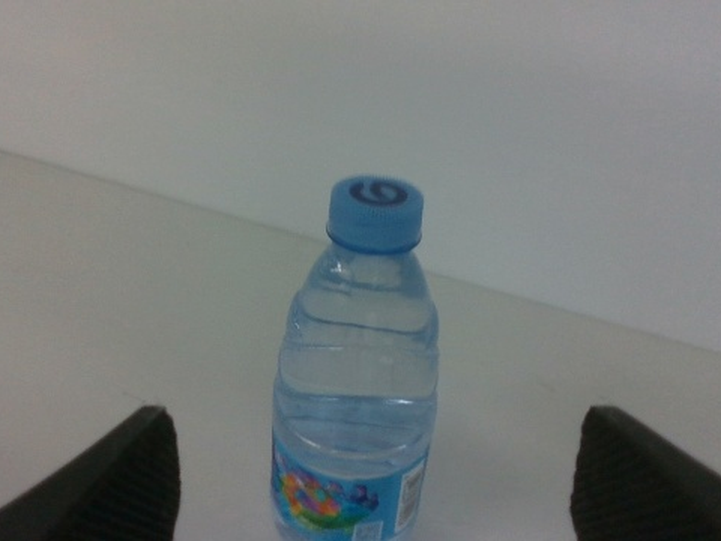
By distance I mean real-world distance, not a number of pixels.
### What is the Euclidean distance between pixel (371,505) and pixel (337,498)?
1.4 centimetres.

### What is the Euclidean distance between pixel (613,492) and pixel (681,93)?
34.7 centimetres.

### What is the Euclidean distance between pixel (164,90) and pixel (661,197)?
36.3 centimetres.

### Pixel (612,508) or pixel (661,197): which one is nearer the camera?
Pixel (612,508).

### Which is closer to where the photo was taken from, pixel (337,498) or pixel (681,93)?
Pixel (337,498).

### camera to pixel (164,90) distance pls
52.2 centimetres.

### Find the depth of pixel (371,505).
26.0 centimetres.

### Is pixel (613,492) more distant from the camera than 20 centimetres? Write 1 for yes and 0 for no.
0

